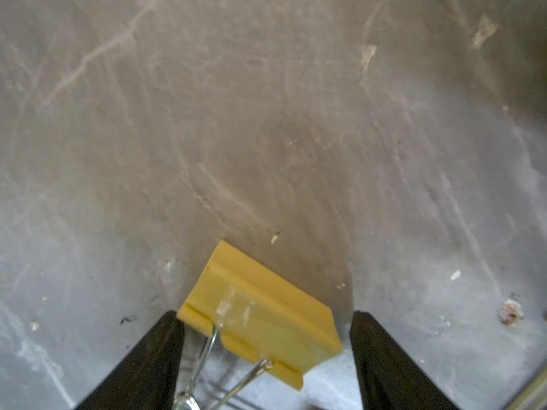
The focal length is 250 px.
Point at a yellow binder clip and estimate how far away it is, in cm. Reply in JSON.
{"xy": [257, 311], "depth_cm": 8.6}
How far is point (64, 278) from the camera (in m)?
0.099
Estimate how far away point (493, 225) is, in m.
0.101
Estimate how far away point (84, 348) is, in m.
0.103
